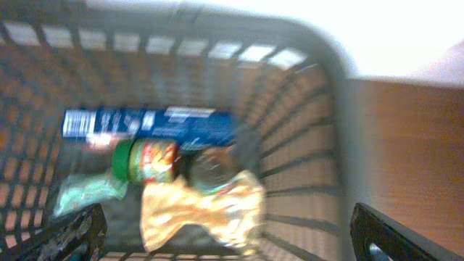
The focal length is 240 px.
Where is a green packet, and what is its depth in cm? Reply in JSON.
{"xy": [85, 189], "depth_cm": 35.5}
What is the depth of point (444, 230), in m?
0.47
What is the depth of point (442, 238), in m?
0.46
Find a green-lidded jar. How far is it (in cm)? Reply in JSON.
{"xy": [143, 156], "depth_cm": 34.0}
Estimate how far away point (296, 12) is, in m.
0.39
